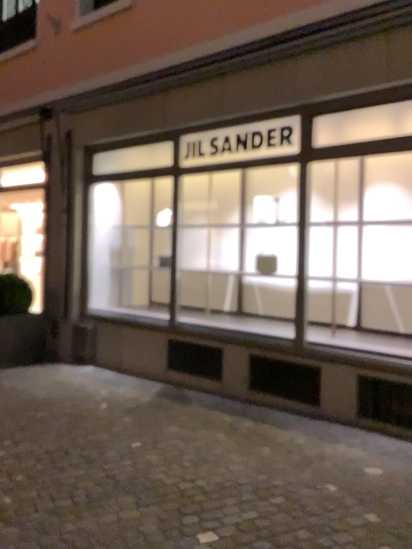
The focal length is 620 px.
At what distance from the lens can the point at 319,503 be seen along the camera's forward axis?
3195mm

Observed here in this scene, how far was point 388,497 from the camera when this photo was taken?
3.25 m

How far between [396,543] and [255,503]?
721mm

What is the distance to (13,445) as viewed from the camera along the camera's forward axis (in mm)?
4132

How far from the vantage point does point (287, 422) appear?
4584mm

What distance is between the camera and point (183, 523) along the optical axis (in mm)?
3007

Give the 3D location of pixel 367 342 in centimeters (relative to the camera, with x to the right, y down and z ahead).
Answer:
(128, 53, 493)

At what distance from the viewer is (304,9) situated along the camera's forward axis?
4.67 meters

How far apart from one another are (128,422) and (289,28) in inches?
126

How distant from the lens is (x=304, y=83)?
474 cm

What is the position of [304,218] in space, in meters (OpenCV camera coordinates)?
(0.79, -0.45, 4.95)

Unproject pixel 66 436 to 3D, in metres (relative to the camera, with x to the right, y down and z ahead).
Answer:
(-0.95, 1.10, 4.28)

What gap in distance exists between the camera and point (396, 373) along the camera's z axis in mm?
4375

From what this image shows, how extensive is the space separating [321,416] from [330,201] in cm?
167

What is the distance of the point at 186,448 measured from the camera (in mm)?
4028
